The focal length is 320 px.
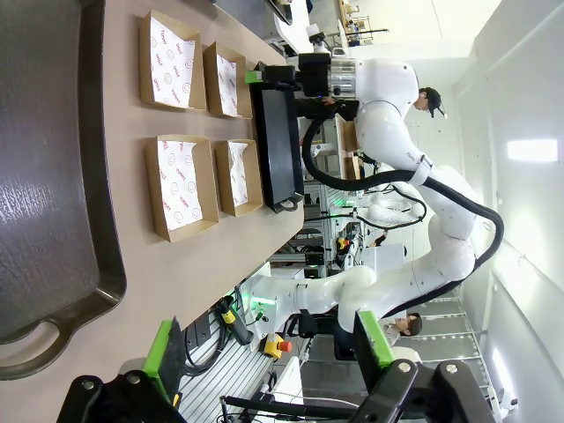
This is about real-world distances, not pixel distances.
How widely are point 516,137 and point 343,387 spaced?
4024 mm

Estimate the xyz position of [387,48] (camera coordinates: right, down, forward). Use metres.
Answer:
(1.604, -2.457, 3.990)

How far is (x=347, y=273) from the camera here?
99.7cm

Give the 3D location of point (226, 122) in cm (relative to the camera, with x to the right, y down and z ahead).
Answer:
(-10.3, -19.9, 64.0)

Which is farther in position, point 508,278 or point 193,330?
point 508,278

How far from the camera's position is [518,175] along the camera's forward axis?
2.740 meters

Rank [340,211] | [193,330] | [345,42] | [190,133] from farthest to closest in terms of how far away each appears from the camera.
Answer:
1. [345,42]
2. [340,211]
3. [193,330]
4. [190,133]

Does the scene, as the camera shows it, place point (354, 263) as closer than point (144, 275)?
No

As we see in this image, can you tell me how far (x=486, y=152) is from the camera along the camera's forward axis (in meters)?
3.593

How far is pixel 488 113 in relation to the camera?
11.067ft

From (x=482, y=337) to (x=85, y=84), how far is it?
4853mm

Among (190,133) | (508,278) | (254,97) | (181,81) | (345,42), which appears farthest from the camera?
(345,42)

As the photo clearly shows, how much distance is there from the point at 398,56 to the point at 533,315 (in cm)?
373.2

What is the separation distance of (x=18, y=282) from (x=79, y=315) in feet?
0.248

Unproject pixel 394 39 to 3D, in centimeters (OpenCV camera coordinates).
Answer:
(171.2, -259.3, 392.6)

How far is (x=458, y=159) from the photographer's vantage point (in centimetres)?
435.3

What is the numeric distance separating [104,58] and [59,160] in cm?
15.1

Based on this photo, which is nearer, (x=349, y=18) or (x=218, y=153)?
(x=218, y=153)

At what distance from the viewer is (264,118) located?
2.475 ft

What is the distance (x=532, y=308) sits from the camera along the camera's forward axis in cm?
231.1

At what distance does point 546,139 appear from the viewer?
207.5 centimetres

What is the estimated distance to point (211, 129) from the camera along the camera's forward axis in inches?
22.84

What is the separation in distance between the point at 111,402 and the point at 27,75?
31.4cm
